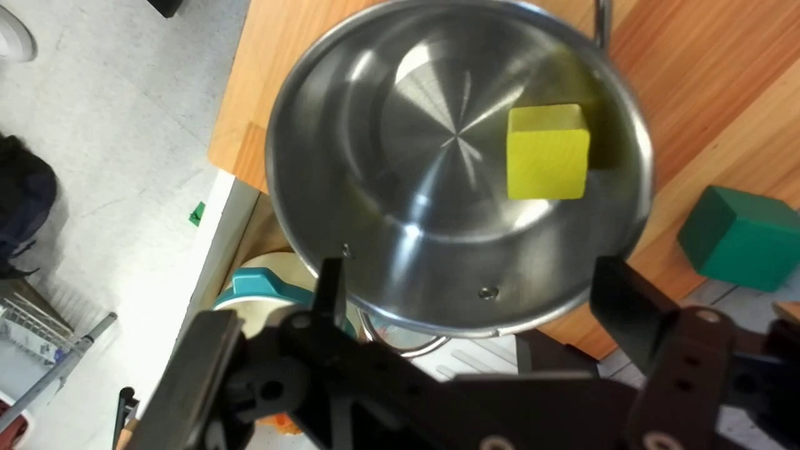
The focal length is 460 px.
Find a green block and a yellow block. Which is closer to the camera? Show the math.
Green block: at (740, 232), depth ≈ 19.3 cm
Yellow block: at (548, 132), depth ≈ 16.0 cm
Depths: 16.0 < 19.3
Answer: yellow block
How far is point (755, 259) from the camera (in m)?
0.195
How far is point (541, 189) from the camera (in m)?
0.171
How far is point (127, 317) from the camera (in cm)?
132.6
